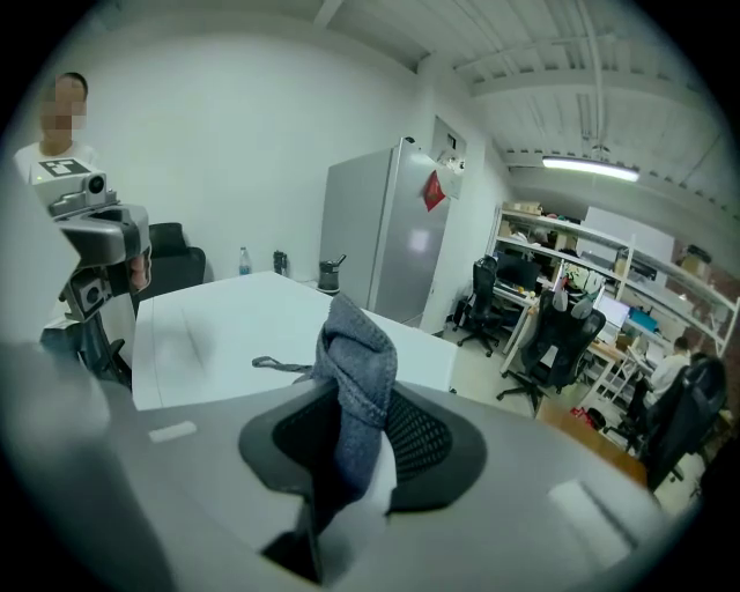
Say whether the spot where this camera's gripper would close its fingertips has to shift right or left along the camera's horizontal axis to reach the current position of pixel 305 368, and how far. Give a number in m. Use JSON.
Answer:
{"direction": "left", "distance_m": 0.052}

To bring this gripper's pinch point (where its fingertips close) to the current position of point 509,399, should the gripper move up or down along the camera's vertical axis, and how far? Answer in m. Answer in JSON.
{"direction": "down", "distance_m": 0.919}

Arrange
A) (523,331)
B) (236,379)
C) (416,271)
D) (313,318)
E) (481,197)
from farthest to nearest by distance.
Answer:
(481,197) > (523,331) > (416,271) > (313,318) > (236,379)

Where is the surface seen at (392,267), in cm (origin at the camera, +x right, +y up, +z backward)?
(10.4, 11.7, -74.3)

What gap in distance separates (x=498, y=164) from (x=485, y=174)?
25.00 inches

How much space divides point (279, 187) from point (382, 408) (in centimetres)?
119.5

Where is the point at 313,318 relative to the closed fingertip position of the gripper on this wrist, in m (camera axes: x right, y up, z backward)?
(-0.070, 0.019, -0.133)

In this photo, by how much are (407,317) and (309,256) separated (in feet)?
2.503

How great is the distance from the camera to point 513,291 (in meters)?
1.896

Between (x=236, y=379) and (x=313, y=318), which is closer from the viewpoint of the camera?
(x=236, y=379)

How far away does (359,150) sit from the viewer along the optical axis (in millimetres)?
1015

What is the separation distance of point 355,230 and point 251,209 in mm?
658

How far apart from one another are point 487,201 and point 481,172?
28.63 inches

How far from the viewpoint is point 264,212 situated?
896mm

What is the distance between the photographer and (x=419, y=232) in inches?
30.83

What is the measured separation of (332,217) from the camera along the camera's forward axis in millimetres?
926

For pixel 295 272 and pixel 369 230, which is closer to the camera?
pixel 369 230

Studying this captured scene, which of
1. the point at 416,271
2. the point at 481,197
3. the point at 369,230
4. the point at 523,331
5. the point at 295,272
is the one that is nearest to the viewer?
the point at 369,230

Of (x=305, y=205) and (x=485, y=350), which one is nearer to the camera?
(x=305, y=205)

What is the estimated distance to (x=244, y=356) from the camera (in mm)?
150

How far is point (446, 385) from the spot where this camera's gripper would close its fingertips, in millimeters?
104

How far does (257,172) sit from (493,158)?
2.899 m

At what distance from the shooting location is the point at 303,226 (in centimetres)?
105.1

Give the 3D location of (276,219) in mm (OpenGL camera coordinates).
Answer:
(-562, 464, -952)

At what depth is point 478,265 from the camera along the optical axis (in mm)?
1822

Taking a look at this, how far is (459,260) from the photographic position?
1.755 m

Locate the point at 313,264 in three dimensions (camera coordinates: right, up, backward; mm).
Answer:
(-384, 215, -1189)
